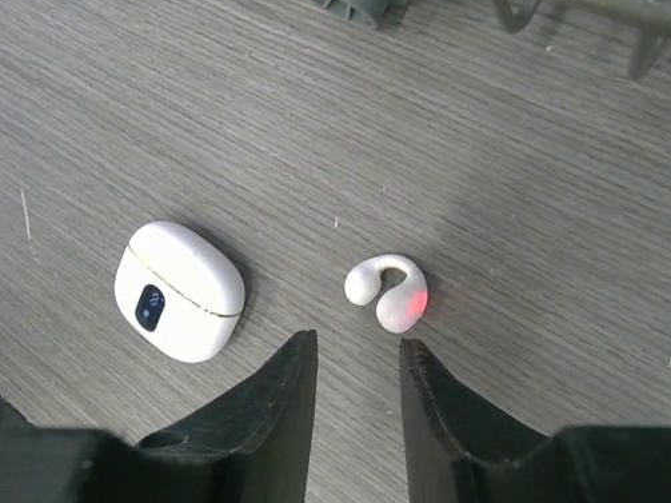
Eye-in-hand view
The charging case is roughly 5 cm across.
